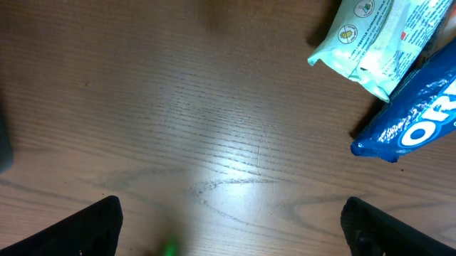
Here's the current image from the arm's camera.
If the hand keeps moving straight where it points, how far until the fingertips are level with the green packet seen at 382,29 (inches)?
4.2
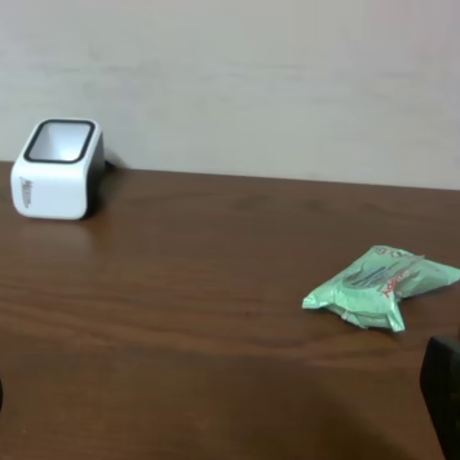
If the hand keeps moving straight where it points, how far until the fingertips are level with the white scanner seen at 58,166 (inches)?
14.8
